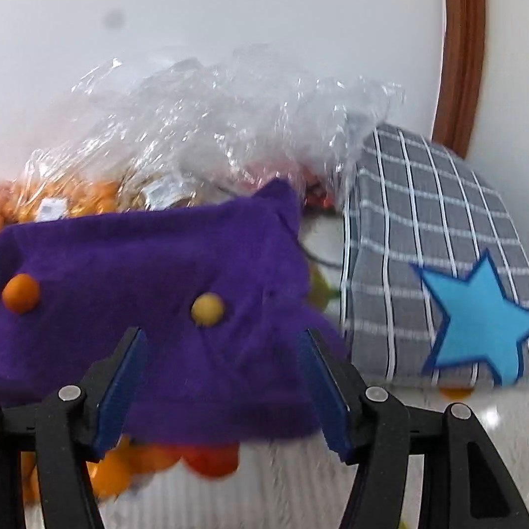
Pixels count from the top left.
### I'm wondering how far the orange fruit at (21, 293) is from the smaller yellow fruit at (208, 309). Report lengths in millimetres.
Around 186 millimetres

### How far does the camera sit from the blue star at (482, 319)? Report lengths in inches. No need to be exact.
Around 8 inches

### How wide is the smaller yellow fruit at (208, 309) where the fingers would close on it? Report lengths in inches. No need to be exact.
Around 1 inch

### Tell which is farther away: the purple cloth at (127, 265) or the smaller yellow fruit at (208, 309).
The purple cloth

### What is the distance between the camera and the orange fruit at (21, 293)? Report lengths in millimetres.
Around 250 millimetres

